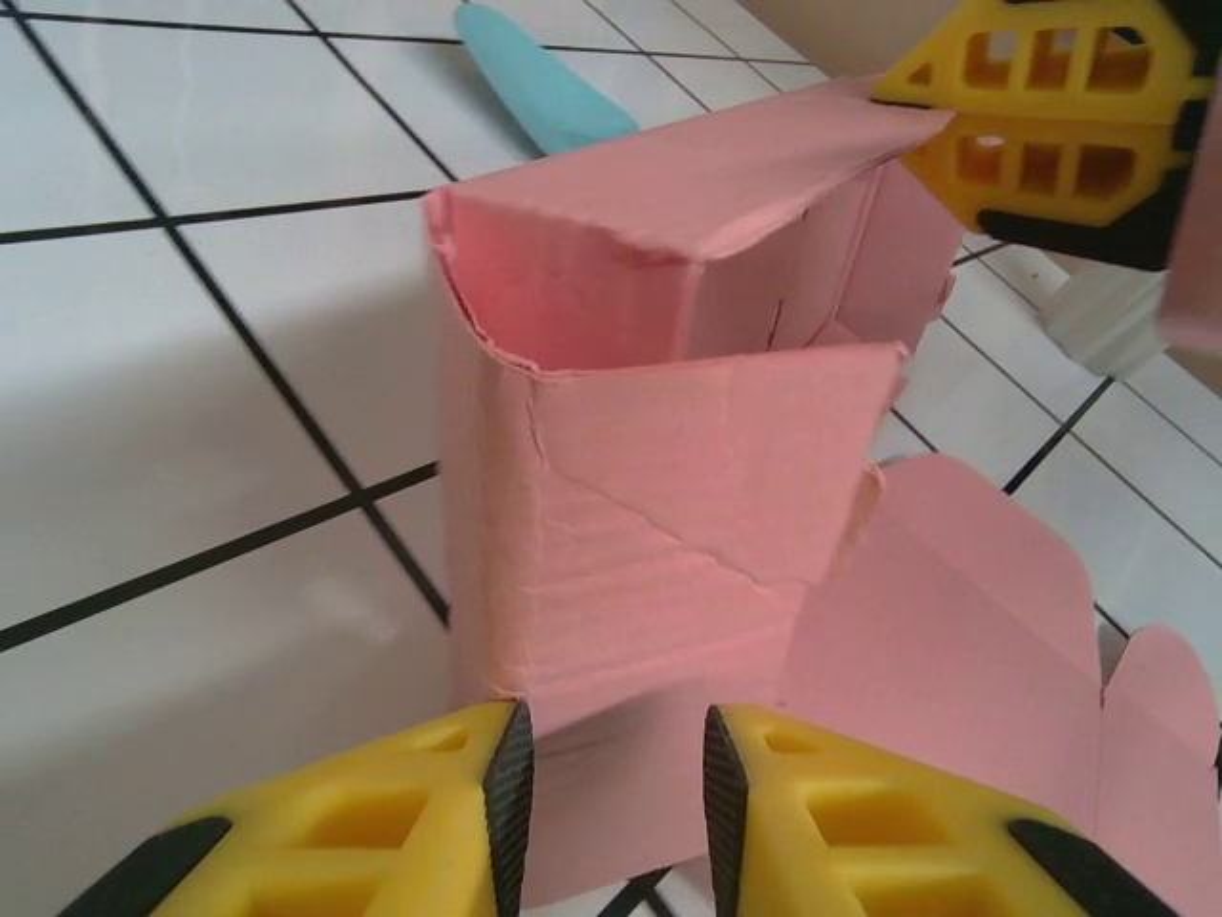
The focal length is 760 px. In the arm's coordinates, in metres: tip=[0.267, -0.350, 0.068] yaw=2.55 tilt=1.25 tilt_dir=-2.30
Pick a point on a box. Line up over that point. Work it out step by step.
Box: pixel (650, 516)
Spot straight below the gripper: (480, 868)
Error right in the picture ≈ -0.009 m (measured parallel to the ground, though from here the point appears right of the landing spot)
Error up in the picture ≈ 0.013 m
Picture right, in the arm's axes = (cos(yaw), sin(yaw)) = (cos(2.55), sin(2.55)) = (-0.830, 0.558)
Picture up, in the arm's axes = (-sin(yaw), cos(yaw)) = (-0.558, -0.830)
Move = error right * picture right + error up * picture up = -0.009 * (-0.830, 0.558) + 0.013 * (-0.558, -0.830) = (0.000, -0.016) m
Goal = tip + move = (0.267, -0.350) + (0.000, -0.016) = (0.267, -0.366) m
Distance to move = sqrt(0.000^2 + (-0.016)^2) = 0.016 m
Lined up to begin with (within 0.02 m)? 0.016 < 0.02, so yes
